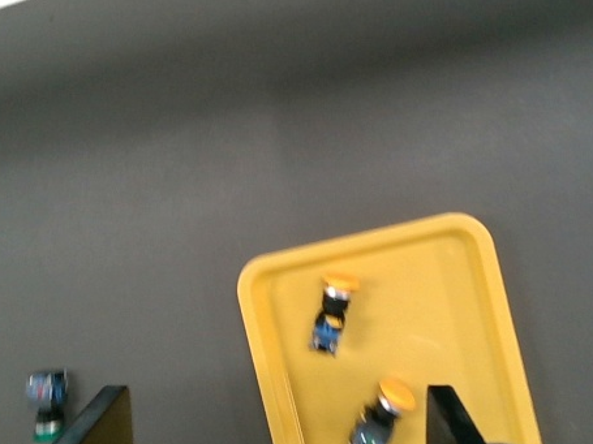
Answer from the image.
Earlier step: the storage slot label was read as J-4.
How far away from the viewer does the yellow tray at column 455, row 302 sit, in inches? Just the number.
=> 20.3
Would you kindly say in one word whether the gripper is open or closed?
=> Open
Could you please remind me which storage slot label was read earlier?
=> J-4
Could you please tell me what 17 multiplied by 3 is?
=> 51
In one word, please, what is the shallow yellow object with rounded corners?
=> Tray
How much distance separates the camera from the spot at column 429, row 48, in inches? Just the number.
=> 20.4
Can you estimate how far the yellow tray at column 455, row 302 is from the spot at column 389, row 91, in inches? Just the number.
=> 9.1
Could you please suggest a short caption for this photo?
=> Yellow tray on a grey surface
